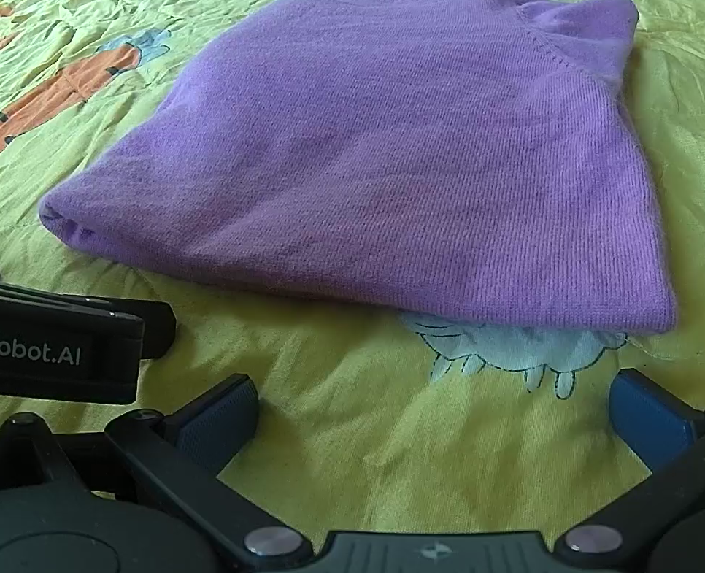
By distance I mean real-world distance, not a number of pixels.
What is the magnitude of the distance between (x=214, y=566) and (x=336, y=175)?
0.16 metres

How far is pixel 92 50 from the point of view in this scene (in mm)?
405

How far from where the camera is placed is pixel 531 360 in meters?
0.15

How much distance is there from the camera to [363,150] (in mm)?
209

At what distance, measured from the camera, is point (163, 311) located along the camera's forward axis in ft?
0.54

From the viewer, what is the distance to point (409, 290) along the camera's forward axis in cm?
15.8

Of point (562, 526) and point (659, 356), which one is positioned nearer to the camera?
point (562, 526)

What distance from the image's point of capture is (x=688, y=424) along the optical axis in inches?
3.31

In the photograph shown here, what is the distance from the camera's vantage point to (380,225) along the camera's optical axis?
0.17 m

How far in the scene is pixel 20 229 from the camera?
22.5 centimetres

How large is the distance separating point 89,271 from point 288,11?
19.4 centimetres

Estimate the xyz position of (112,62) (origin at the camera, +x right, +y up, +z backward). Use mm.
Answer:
(-194, 169, -374)

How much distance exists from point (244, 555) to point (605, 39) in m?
0.30

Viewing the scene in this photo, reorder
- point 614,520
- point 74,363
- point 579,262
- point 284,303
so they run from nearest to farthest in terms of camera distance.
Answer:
1. point 614,520
2. point 74,363
3. point 579,262
4. point 284,303

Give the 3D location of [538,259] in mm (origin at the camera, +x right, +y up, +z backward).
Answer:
(55, 8, -155)

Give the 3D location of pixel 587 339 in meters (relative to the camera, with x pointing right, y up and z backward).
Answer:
(0.068, -0.016, -0.149)

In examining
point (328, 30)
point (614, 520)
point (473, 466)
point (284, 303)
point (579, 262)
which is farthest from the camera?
point (328, 30)

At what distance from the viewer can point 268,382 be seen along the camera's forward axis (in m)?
0.15

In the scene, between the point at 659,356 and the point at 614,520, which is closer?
the point at 614,520

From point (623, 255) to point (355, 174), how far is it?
100 mm

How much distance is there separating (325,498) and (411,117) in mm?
152

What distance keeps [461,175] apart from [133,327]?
0.419 ft

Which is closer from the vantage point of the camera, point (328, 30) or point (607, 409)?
point (607, 409)
